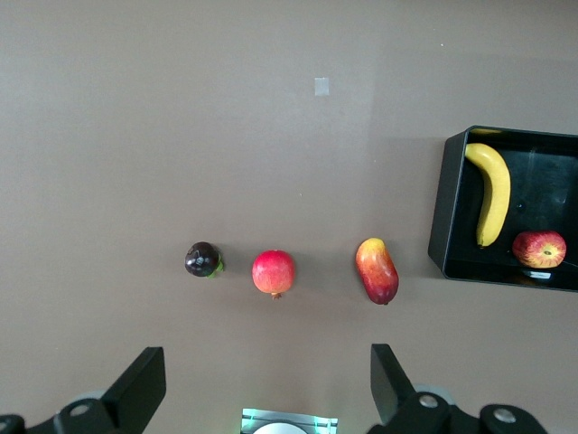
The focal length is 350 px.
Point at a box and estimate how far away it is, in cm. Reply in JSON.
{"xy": [540, 160], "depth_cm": 62.0}
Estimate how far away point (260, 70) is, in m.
0.608
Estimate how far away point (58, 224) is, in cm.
66.8
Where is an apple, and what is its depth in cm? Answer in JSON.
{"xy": [540, 249], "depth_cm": 58.1}
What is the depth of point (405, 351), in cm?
68.5
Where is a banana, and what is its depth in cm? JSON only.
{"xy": [486, 158], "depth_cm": 58.1}
